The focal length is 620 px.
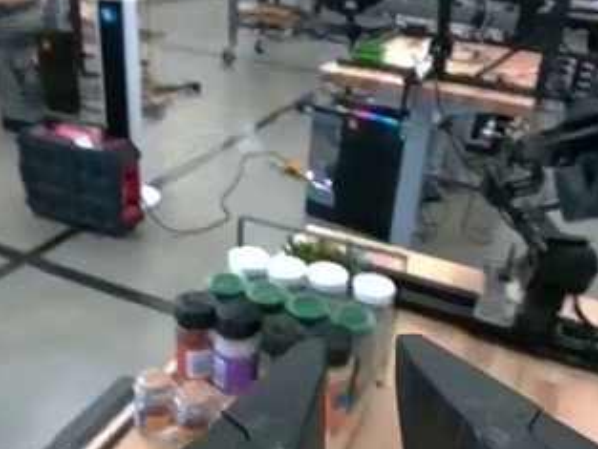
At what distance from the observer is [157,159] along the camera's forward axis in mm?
3485

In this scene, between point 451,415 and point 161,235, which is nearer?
point 451,415

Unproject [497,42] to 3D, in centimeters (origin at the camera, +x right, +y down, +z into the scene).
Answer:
(90.6, -82.5, 284.8)

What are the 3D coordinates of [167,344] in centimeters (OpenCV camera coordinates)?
(-43.6, 39.9, 203.4)

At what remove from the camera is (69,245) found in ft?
8.473

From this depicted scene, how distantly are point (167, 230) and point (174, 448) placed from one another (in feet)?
7.411

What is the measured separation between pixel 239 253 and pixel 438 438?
2.060ft

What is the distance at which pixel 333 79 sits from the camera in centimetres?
239.5

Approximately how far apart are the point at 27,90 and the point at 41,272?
166.4 centimetres

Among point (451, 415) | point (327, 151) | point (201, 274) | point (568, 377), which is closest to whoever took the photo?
point (451, 415)

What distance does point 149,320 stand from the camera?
7.055ft

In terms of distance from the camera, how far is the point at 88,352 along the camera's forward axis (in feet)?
6.472

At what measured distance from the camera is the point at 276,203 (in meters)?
3.130

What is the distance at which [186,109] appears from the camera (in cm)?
433.5

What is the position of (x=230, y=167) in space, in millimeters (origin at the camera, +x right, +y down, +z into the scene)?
(-384, -318, 3491)

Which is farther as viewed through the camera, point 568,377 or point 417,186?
point 417,186

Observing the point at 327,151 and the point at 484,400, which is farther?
the point at 327,151

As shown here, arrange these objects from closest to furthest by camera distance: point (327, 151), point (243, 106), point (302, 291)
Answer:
point (302, 291)
point (327, 151)
point (243, 106)

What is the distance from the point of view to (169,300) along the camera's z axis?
7.433 ft

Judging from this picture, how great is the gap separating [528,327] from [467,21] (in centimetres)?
247.3

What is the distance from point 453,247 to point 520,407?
9.015 feet

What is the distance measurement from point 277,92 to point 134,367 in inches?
132.17

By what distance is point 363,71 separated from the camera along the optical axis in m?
2.388
